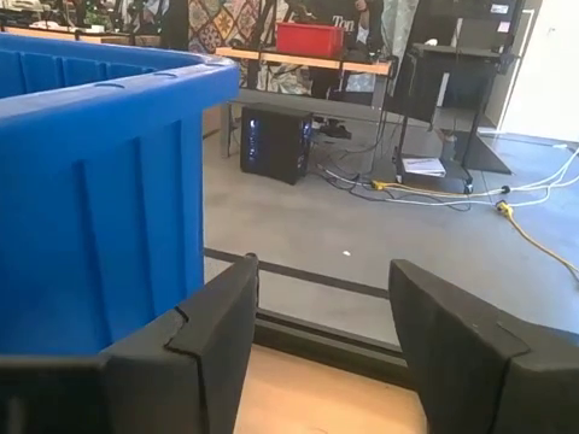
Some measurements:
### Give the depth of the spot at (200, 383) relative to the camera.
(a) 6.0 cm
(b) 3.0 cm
a

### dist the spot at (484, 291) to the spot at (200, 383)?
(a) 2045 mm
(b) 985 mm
a

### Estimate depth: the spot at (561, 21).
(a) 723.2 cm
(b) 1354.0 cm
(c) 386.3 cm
c

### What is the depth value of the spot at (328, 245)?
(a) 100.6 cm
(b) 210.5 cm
b

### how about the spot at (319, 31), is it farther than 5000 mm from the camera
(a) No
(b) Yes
a

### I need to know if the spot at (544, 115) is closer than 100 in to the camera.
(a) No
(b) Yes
a

